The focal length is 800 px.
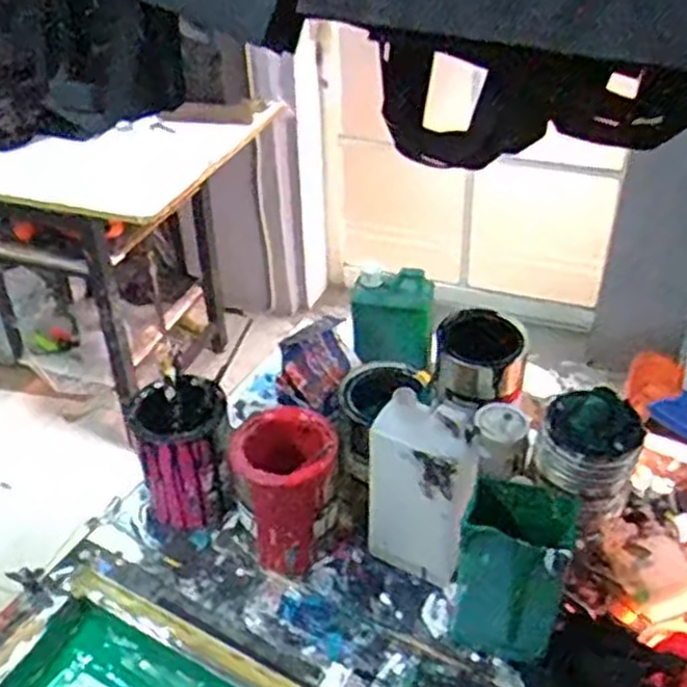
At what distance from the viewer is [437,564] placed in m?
0.84

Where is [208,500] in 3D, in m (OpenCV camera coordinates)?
(-0.160, 0.186, 0.945)

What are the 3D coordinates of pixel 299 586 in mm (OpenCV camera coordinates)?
(-48, 264, 870)

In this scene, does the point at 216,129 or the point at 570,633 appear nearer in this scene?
the point at 570,633

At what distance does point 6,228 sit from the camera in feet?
6.55

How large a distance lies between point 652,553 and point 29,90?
5.861ft

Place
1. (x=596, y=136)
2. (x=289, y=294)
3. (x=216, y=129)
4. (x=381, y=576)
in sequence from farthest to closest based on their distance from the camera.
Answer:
(x=289, y=294) > (x=216, y=129) > (x=381, y=576) > (x=596, y=136)

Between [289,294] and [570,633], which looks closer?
[570,633]

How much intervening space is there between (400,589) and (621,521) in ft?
0.81

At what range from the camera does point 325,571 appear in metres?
0.88

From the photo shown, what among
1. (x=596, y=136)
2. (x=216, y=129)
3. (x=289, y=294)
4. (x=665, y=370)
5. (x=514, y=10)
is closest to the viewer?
(x=514, y=10)

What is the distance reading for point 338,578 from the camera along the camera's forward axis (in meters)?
0.87

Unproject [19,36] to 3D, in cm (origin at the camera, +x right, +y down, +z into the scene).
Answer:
(-76.4, -72.2, 186.5)

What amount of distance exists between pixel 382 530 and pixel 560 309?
1.80 meters

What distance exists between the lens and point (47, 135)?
2.01 m

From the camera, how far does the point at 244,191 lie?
246.9 cm

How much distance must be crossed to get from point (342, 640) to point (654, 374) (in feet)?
6.09

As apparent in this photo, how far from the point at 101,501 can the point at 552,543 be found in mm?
1883

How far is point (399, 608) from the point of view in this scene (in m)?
0.84

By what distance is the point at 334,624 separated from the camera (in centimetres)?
84.3

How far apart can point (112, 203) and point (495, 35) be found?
1318mm

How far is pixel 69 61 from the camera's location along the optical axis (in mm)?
1887

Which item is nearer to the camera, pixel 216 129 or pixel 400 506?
pixel 400 506
